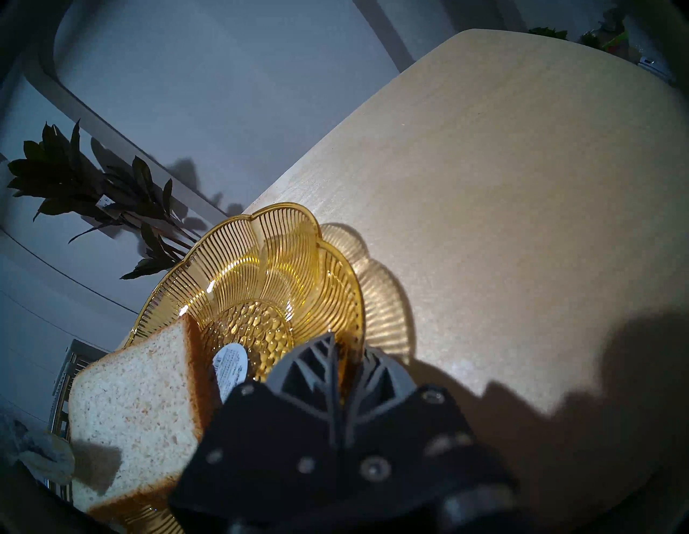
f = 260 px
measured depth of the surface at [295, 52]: 103.2 centimetres
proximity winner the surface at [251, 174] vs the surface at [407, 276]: the surface at [407, 276]
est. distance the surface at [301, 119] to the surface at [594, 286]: 157.6 centimetres
